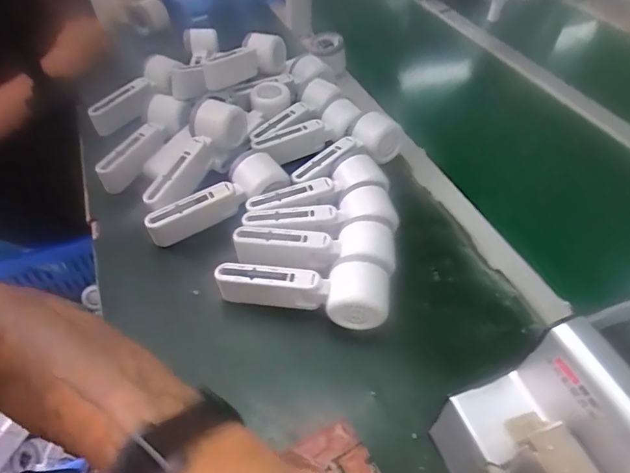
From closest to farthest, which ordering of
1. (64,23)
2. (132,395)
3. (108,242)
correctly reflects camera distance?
(132,395), (108,242), (64,23)

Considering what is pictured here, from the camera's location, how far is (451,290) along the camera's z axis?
1.509 feet

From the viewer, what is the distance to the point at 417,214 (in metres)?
0.511

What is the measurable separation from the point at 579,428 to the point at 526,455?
0.038 metres

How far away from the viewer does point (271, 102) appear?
0.584 metres

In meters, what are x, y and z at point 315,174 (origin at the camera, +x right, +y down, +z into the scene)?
(0.001, -0.073, 0.515)

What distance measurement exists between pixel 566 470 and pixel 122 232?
0.453 m

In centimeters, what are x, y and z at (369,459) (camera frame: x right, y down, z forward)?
(4.0, 16.3, 31.7)

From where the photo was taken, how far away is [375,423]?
37.3 cm

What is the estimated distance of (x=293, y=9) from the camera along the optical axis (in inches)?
33.12

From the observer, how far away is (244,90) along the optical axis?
2.026 feet

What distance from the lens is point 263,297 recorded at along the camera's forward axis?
0.428 metres

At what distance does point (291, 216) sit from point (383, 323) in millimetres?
148

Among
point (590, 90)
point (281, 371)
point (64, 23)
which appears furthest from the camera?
point (590, 90)

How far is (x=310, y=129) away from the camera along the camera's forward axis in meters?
0.559

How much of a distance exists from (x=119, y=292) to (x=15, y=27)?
1.225 ft

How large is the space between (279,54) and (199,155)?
0.805 ft

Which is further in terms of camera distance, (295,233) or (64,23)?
(64,23)

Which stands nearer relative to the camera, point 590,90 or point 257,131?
point 257,131

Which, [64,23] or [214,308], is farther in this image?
[64,23]

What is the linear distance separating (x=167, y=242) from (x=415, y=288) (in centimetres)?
27.3

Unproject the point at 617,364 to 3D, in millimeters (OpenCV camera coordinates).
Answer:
(180, 76, 258)

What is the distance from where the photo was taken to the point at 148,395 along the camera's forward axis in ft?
0.785
